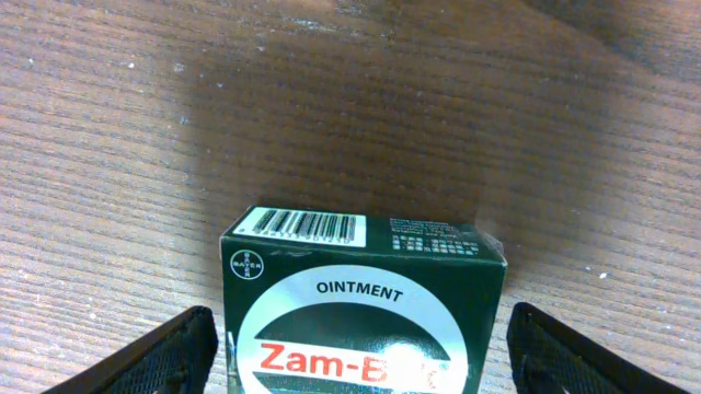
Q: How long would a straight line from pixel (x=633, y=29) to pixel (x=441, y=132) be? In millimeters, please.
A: 51 mm
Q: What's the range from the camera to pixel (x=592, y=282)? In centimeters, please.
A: 10.4 cm
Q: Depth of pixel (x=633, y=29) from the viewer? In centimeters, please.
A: 8.5 cm
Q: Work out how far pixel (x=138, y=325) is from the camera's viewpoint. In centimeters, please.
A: 11.5 cm
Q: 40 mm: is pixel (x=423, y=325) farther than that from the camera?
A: yes
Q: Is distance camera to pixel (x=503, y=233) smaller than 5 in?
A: yes
